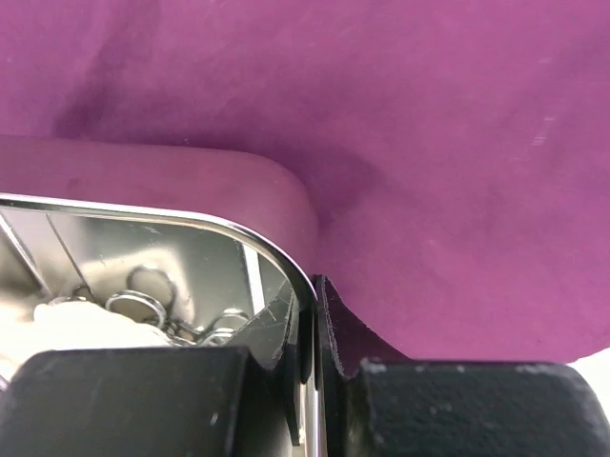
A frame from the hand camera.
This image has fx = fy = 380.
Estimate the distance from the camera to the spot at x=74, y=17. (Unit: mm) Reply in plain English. Depth: 159mm.
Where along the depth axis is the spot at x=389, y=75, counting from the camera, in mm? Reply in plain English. Somewhere near 154mm.
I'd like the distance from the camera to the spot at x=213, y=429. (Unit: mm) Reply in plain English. 30mm, roughly.
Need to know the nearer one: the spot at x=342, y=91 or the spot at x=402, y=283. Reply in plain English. The spot at x=342, y=91 is closer.
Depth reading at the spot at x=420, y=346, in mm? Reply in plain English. The camera is 236mm from the spot at x=420, y=346.
